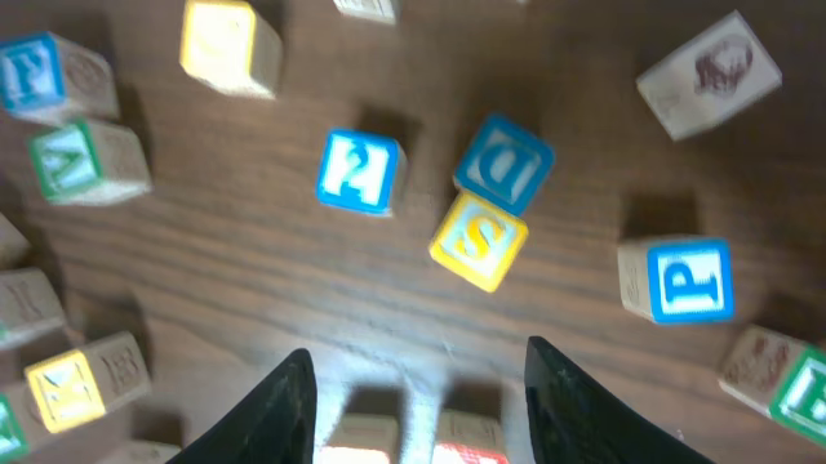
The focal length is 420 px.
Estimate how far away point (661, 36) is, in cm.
18.5
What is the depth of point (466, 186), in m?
0.17
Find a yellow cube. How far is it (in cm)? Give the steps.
Position in the image: (480, 237)
Edges: (444, 222), (513, 261)
Apparent span = sqrt((513 - 444)**2 + (261 - 222)**2) = 79 px
Actual span ~ 3.1 cm
Distance from the camera = focal length * actual span / apparent span = 420 * 3.1 / 79 = 16.5 cm
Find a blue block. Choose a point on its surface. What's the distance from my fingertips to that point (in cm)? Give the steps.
Where the fingertips would meet: at (407, 383), depth ~ 9.5 cm
Blue block: at (689, 264), depth ~ 15.7 cm
Forward = object depth - fingertip depth = 15.7 - 9.5 = 6.2 cm
Right of the fingertips ~ 10.7 cm
Down from the fingertips ~ -2.2 cm
Distance = sqrt(forward**2 + right**2 + down**2) = sqrt(6.2**2 + 10.7**2 + (-2.2)**2) = 12.6 cm
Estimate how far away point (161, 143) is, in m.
0.21
